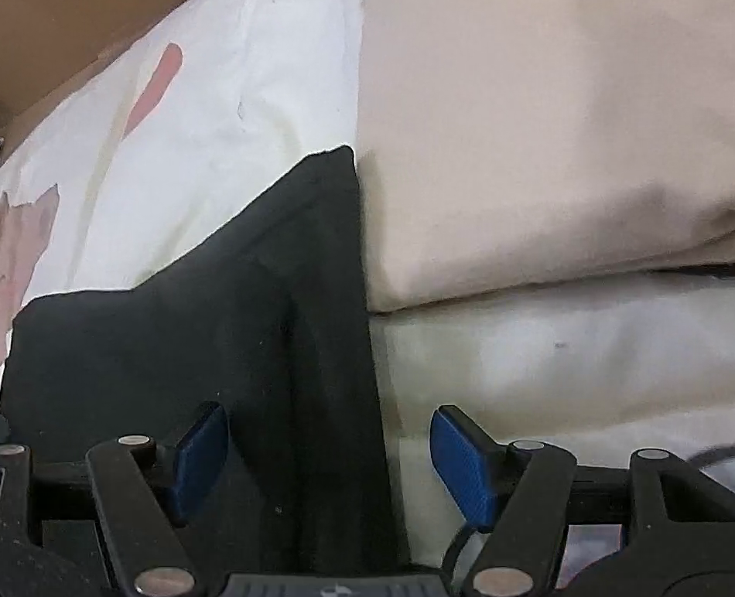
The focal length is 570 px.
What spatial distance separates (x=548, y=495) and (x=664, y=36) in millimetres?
105

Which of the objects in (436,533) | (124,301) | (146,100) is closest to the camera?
(436,533)

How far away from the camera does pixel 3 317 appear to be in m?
0.429

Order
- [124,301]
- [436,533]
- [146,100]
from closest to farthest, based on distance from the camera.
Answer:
[436,533], [124,301], [146,100]

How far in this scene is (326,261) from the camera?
172 mm

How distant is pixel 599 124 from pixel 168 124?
30.0 centimetres

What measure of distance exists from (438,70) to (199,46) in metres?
0.262

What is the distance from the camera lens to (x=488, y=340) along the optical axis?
0.160 metres

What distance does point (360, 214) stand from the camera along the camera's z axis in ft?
0.560

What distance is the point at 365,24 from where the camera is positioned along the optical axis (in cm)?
20.0

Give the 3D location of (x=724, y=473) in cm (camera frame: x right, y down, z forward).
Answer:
(8.3, 4.1, 11.1)

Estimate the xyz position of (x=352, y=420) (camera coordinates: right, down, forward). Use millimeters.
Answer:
(-4, 31, 143)

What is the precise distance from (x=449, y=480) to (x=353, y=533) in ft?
0.113

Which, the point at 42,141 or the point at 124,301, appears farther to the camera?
the point at 42,141

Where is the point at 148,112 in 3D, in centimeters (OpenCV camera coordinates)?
(-15.5, -13.2, 37.5)

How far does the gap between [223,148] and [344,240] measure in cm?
15.3

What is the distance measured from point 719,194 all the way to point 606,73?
0.041 meters

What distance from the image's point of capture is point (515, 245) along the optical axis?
0.138 meters

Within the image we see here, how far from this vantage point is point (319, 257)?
0.569ft

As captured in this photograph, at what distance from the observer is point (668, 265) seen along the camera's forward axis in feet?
0.403

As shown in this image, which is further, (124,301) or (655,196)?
(124,301)

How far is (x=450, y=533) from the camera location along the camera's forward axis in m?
0.139
